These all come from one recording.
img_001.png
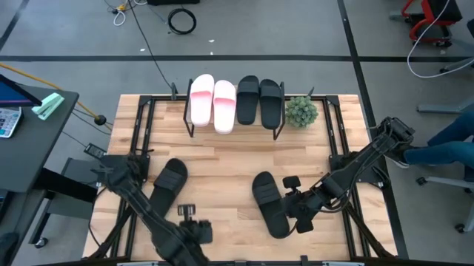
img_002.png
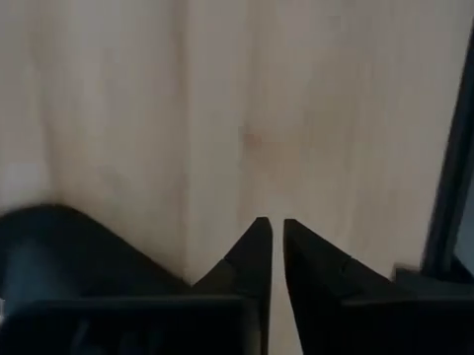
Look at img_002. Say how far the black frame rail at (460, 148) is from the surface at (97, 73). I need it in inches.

Straight line: 11.7 inches.

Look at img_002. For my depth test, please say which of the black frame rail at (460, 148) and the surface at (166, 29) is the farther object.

The surface at (166, 29) is the more distant one.

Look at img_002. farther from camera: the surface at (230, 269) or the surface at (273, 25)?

The farther one is the surface at (273, 25).

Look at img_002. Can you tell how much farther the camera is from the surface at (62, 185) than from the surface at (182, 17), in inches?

The gap is 2.3 inches.

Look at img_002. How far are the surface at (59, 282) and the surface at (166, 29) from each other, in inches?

Somewhere around 8.7 inches.

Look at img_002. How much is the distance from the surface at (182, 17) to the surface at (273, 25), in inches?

My estimate is 2.9 inches.

